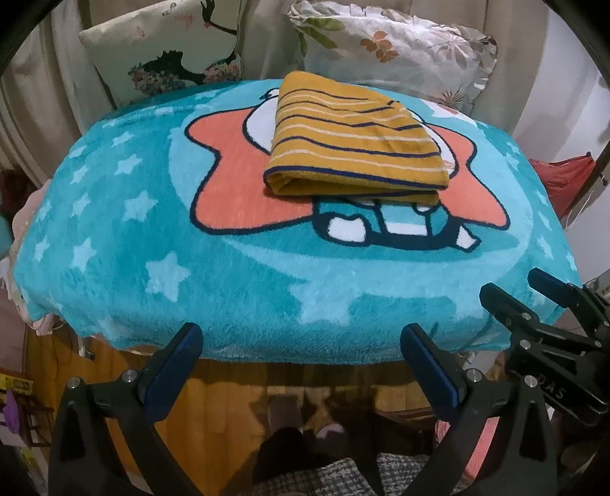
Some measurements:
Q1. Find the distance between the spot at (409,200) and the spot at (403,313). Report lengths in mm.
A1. Roughly 132 mm in a straight line.

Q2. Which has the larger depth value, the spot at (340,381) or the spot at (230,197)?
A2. Farther: the spot at (340,381)

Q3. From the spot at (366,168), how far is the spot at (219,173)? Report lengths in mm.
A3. The distance is about 171 mm.

